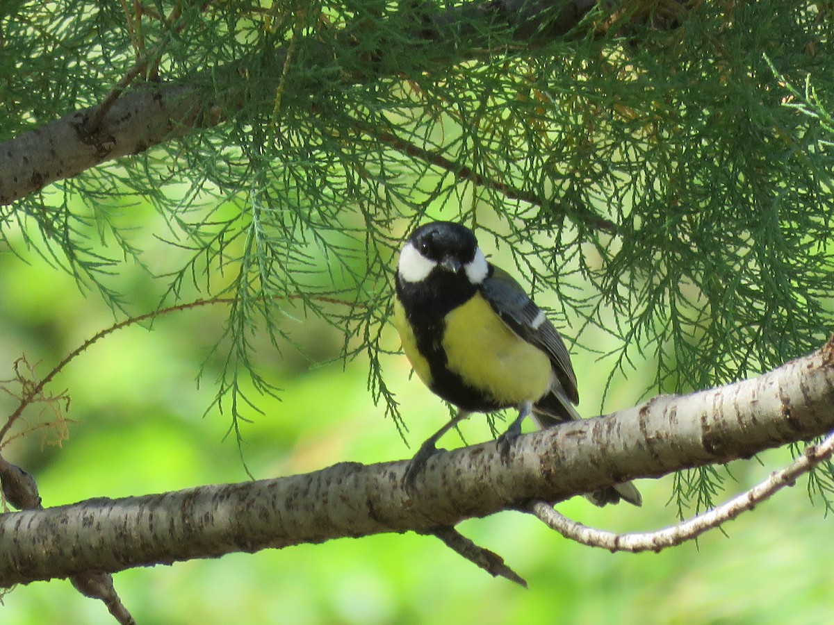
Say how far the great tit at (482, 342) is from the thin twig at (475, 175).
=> 64 millimeters.
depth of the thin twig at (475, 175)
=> 457 millimeters.
